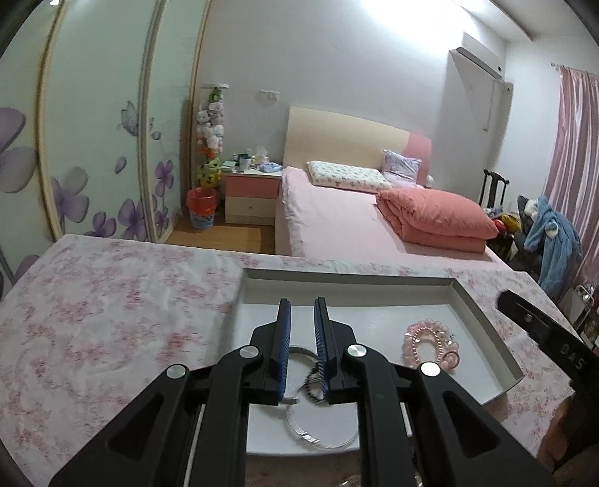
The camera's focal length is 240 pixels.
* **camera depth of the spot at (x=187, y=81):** 151.9 centimeters
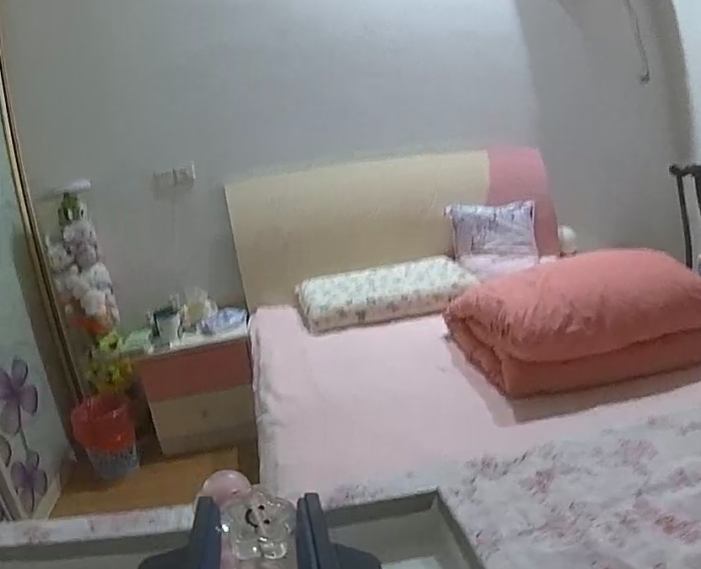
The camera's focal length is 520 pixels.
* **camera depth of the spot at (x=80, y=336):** 202.3 centimeters
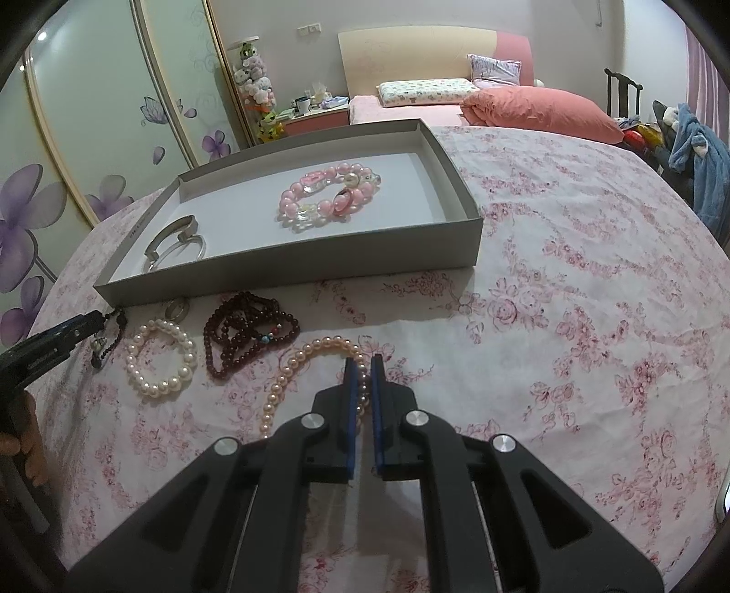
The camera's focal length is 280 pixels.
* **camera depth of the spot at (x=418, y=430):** 7.2 centimeters
